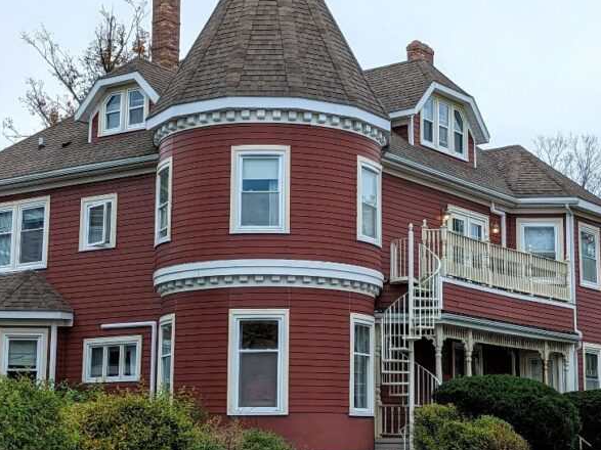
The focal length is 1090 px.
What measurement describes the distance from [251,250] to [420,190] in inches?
233

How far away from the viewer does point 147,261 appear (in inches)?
953

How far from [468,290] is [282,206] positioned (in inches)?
189

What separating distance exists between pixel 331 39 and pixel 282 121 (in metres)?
2.89

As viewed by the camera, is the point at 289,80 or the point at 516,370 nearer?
the point at 289,80

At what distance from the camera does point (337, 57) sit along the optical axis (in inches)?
895

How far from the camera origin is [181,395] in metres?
18.9

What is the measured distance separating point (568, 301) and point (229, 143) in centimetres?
1063

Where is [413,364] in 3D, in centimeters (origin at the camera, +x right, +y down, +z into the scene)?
(230, 286, 2228)

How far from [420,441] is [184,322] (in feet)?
16.7

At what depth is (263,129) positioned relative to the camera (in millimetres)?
21351

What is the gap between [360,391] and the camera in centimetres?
2189

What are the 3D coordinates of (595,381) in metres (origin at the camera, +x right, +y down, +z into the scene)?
(7.99, 4.26, 29.32)

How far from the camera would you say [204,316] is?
830 inches

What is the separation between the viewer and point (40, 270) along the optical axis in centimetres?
2613

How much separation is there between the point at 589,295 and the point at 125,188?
1269cm

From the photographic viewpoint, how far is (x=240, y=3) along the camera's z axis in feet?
77.0

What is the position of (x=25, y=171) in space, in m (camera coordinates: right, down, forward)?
(-6.68, -1.31, 26.76)

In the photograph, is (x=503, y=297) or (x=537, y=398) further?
(x=503, y=297)

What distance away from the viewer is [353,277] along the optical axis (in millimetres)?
21539
